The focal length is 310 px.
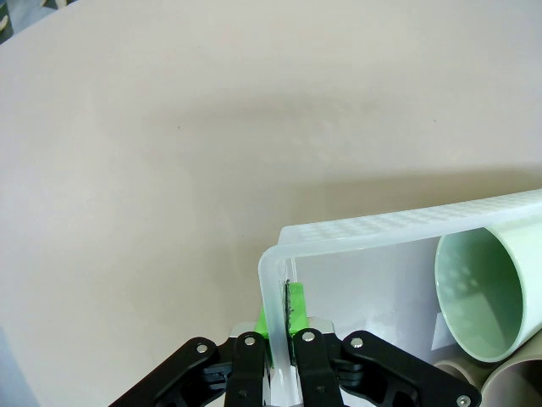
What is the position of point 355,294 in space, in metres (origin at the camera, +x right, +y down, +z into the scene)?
(0.061, 0.062, 0.208)

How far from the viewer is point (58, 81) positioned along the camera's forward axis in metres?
0.208

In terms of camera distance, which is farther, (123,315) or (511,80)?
(123,315)

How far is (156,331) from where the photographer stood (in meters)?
0.238

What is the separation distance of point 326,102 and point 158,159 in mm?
124

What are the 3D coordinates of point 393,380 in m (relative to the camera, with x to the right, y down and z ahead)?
(0.039, 0.054, 0.081)

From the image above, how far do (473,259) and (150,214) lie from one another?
239 millimetres

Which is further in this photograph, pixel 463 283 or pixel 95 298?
pixel 95 298

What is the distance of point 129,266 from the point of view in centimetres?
22.9

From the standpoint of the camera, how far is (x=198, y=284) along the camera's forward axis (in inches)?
8.81

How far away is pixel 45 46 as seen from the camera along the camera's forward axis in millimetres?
203

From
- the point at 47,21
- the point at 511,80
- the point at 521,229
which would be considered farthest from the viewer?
the point at 47,21

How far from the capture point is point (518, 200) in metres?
0.135

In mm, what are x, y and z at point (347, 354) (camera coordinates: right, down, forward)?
(26, 50, 94)

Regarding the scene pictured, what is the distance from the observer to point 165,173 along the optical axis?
212mm

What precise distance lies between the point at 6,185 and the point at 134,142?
0.576 feet

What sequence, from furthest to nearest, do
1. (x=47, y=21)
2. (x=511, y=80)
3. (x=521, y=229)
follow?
(x=47, y=21)
(x=511, y=80)
(x=521, y=229)

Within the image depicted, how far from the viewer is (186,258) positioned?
221 mm

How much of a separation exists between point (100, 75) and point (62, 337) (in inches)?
10.56

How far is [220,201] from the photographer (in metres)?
0.211

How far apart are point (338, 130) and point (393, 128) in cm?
3.8

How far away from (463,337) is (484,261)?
56 mm

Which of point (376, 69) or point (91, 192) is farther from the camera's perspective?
point (91, 192)
